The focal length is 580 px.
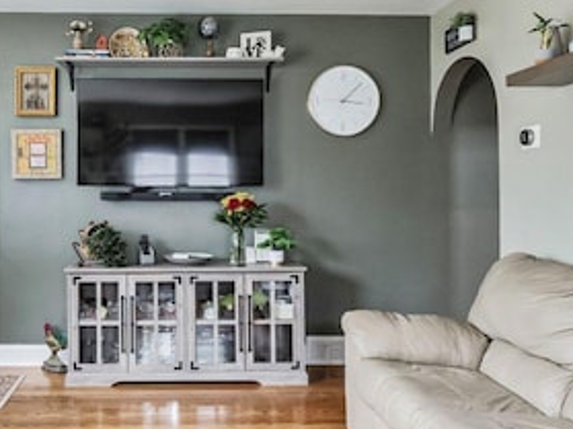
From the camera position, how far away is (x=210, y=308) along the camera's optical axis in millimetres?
3682

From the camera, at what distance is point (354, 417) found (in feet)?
9.32

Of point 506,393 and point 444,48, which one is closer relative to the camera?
point 506,393

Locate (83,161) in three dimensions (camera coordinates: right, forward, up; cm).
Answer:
(-139, 373, 36)

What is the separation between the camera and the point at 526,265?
112 inches

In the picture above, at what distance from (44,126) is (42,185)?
417 mm

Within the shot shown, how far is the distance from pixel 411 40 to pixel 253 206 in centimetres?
171

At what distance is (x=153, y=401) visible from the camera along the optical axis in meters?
3.34

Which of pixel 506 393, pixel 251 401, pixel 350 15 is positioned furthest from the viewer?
pixel 350 15

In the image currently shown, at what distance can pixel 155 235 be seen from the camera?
13.0ft

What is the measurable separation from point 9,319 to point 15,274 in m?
0.32

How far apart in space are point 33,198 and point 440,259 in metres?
2.91

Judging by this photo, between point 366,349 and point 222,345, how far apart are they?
124 centimetres

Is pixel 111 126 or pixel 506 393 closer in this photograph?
pixel 506 393

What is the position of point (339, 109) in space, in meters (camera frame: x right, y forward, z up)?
(0.34, 4.20, 0.75)

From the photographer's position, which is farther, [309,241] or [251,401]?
[309,241]

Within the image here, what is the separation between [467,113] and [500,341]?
2.12 metres

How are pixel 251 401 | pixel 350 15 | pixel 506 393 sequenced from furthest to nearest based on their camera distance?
pixel 350 15
pixel 251 401
pixel 506 393

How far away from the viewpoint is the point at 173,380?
365 centimetres

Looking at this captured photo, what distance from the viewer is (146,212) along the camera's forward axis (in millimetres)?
3949

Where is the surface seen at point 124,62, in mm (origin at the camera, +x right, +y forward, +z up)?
(-1110, 3742, 1037)

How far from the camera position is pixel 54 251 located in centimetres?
382

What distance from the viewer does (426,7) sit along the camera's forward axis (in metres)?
4.16
